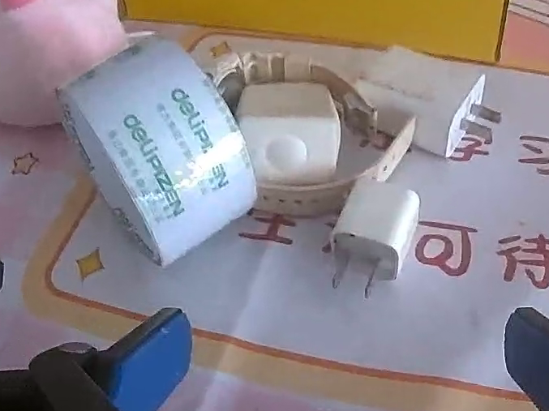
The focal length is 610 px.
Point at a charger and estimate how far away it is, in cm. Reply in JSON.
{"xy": [375, 230], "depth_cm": 22.3}
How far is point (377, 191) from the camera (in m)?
0.236
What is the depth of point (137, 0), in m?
0.361
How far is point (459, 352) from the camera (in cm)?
21.4
